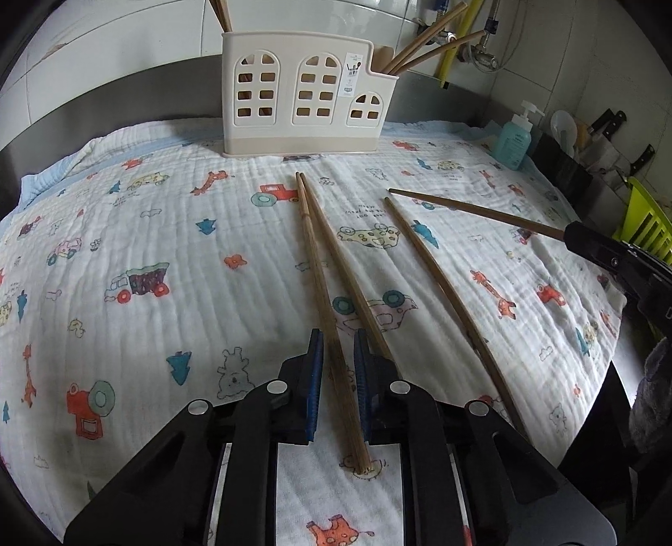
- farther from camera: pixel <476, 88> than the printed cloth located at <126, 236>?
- yes
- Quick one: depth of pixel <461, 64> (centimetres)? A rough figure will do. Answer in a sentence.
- From the viewpoint of this photo, pixel <461, 64> is 39 centimetres away.
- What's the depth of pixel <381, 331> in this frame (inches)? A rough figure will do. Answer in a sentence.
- In camera coordinates, pixel <381, 331> has a depth of 6 inches.
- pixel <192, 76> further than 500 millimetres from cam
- no
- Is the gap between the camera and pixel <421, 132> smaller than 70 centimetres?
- yes
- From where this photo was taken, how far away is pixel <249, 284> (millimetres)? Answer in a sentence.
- The camera sees pixel <249, 284> at a depth of 152 millimetres.
